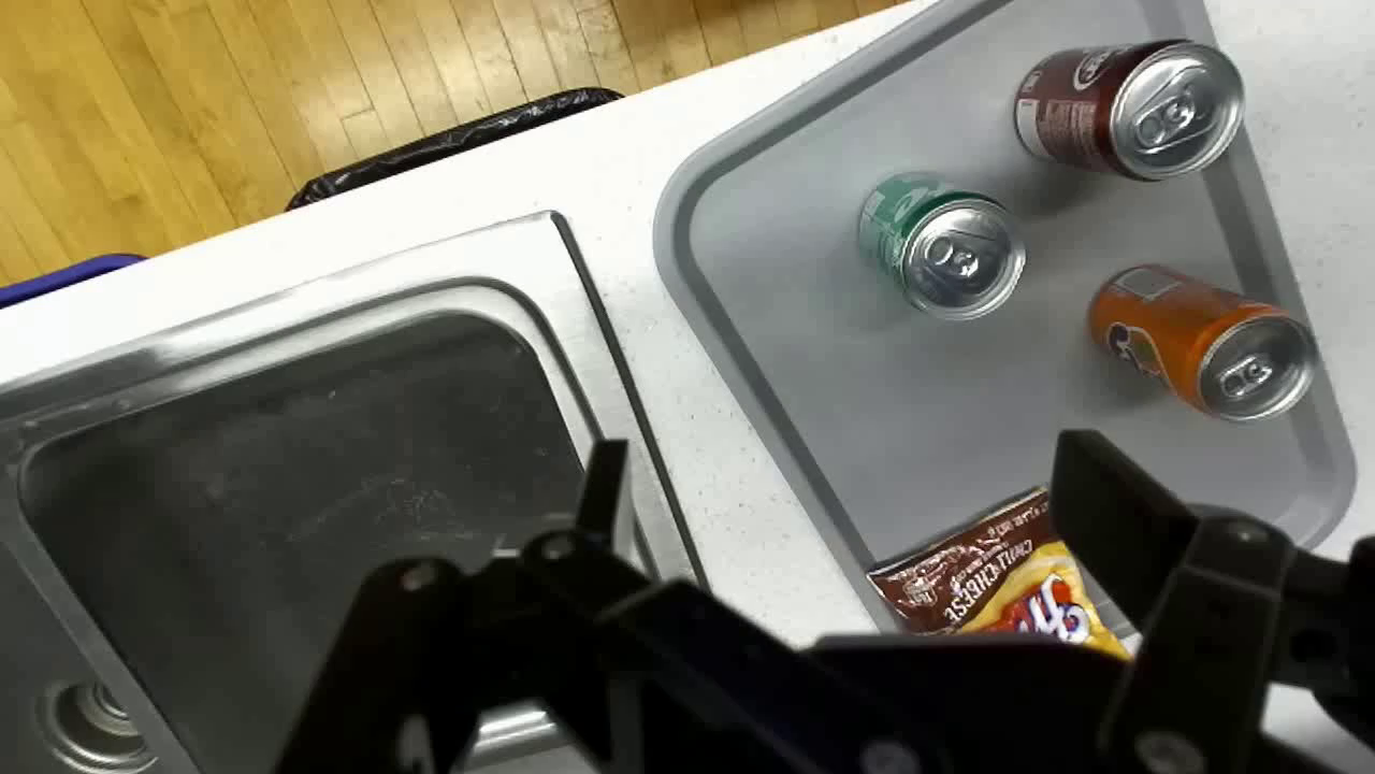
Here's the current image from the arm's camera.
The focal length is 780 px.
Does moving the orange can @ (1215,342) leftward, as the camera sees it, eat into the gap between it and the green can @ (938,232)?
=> Yes
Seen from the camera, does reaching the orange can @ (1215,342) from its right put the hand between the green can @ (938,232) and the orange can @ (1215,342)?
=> No
